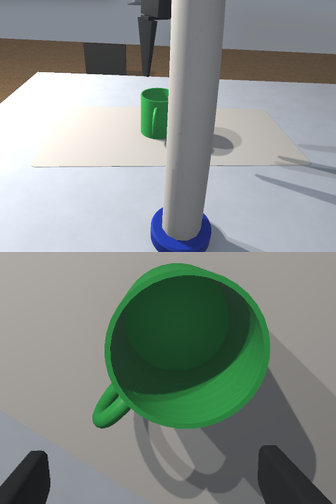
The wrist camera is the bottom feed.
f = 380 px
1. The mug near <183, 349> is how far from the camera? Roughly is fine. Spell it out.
twenty-eight centimetres
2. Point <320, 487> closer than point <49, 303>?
no
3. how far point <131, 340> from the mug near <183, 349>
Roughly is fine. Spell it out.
four centimetres
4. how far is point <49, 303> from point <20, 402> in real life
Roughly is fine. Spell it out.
nine centimetres
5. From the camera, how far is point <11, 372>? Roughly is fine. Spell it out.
twenty-nine centimetres
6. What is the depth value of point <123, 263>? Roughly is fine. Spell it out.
twenty-seven centimetres
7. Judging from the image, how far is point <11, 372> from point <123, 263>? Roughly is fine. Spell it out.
twelve centimetres
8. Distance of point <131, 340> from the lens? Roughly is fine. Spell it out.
twenty-eight centimetres
